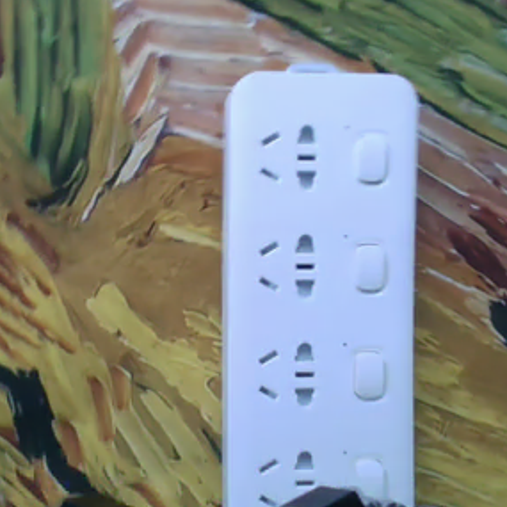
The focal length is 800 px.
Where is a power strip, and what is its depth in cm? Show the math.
Pixel: (319, 177)
Edges: (225, 295), (411, 297)
Apparent span = √((411 − 225)² + (297 − 295)²) = 186 px
Real span ≈ 7.3 cm
Depth = focal length × real span / apparent span = 800 × 7.3 / 186 = 31.4 cm
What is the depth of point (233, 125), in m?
0.304
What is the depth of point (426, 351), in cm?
34.2
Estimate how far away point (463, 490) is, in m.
0.347
